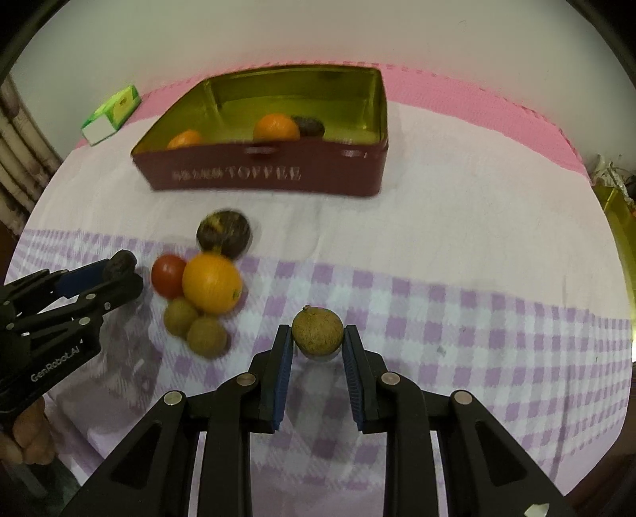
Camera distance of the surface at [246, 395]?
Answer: Around 2.8 inches.
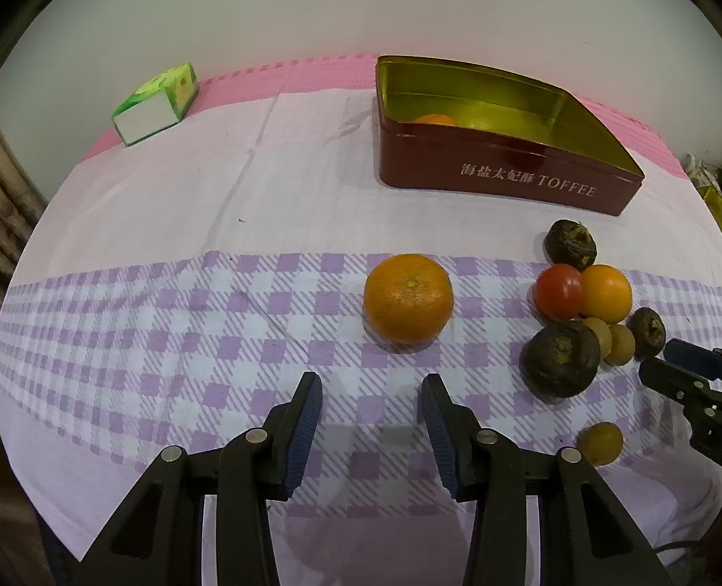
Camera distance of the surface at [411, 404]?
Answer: Around 4.9 inches.
